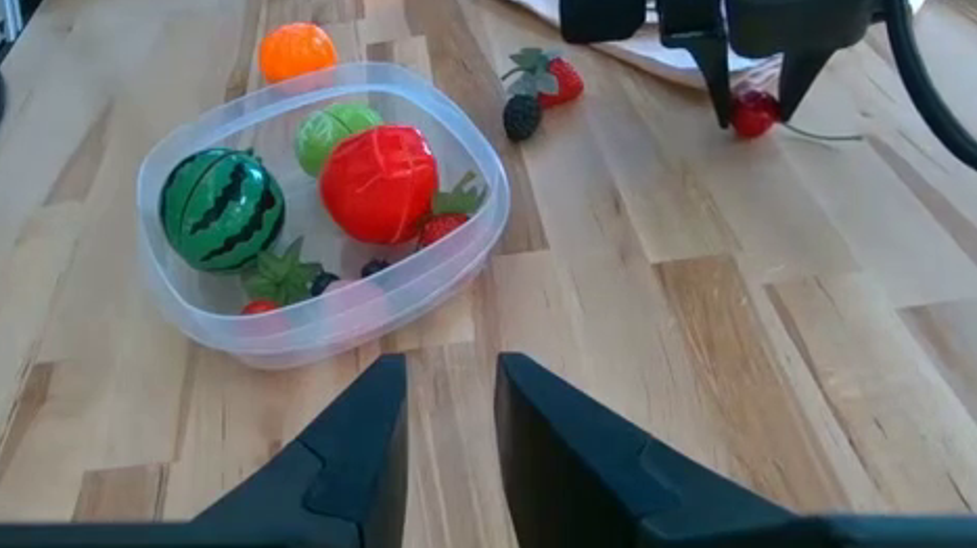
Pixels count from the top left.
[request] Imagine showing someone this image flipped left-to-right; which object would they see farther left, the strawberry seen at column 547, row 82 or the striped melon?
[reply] the strawberry
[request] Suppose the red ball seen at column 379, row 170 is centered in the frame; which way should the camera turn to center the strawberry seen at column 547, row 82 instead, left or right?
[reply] right
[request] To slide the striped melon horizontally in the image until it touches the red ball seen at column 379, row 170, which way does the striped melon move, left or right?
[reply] right
